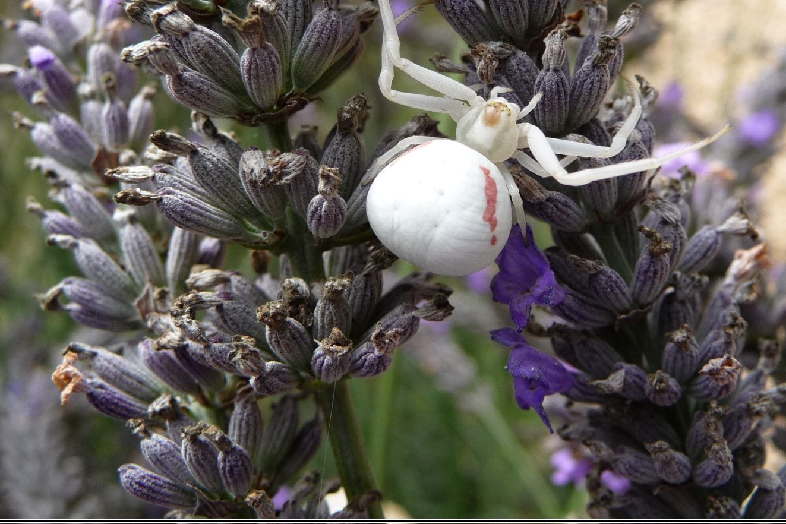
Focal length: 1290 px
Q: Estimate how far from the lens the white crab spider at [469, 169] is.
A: The white crab spider at [469, 169] sits about 74 mm away.
